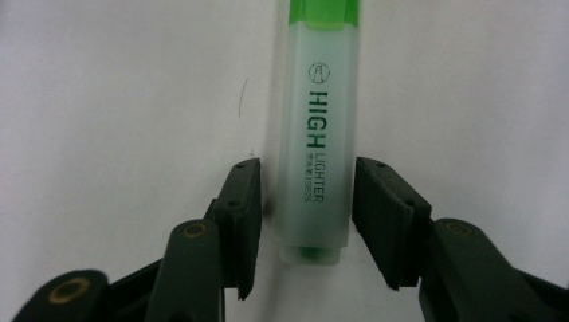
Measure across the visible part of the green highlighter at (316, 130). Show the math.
Actual span ≈ 2.4 cm
Opposite edges: (283, 128), (351, 133)
Apparent span = √((351 - 283)² + (133 - 128)²) = 68 px
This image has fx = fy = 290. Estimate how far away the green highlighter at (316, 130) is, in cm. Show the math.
Depth = focal length × actual span / apparent span = 290 × 2.4 / 68 = 10.2 cm
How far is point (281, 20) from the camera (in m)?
0.111
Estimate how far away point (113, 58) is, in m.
0.113
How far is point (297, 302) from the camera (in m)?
0.109
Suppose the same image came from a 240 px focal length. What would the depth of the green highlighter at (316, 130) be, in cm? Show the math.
Depth = focal length × actual span / apparent span = 240 × 2.4 / 68 = 8.5 cm
